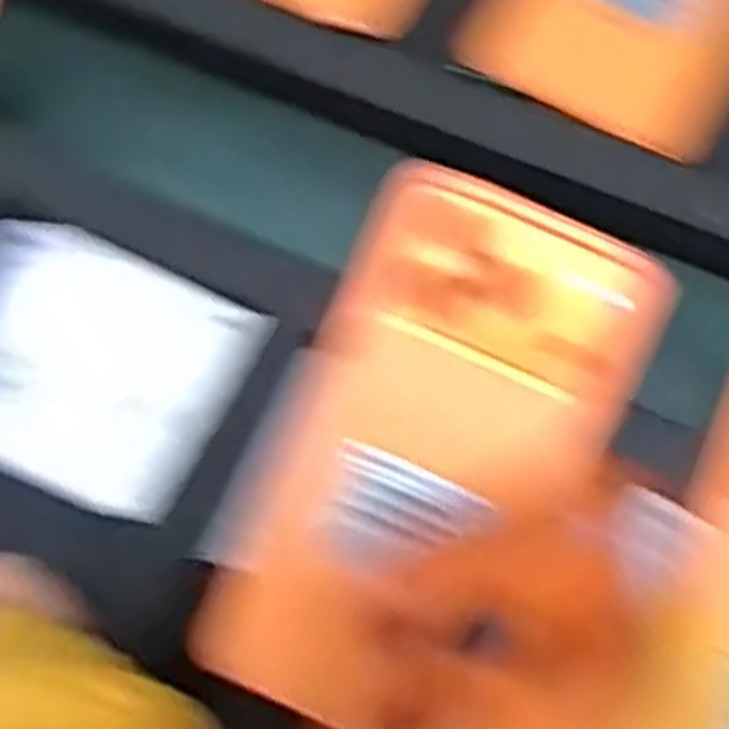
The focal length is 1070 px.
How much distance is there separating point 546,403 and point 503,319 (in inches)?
1.13

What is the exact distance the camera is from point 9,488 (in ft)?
1.250

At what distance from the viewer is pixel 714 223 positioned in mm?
324

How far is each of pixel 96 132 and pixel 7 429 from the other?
10.4cm

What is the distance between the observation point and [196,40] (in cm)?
36.5

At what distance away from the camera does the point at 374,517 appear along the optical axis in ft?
1.118

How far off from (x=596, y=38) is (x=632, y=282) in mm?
95

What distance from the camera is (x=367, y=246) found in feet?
1.082

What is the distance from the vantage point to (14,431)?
0.381 meters

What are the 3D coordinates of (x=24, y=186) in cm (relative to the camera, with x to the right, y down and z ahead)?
(-11.5, -6.4, 39.5)

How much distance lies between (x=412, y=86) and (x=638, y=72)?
0.078 metres

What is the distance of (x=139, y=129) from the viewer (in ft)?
1.308

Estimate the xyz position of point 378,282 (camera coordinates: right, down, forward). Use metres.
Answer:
(0.005, -0.026, 0.329)

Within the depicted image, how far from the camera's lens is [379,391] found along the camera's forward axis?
1.107ft

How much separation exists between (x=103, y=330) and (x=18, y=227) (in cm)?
4.9

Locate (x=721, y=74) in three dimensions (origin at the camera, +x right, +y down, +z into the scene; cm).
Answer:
(12.1, -9.9, 34.4)

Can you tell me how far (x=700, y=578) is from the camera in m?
0.319
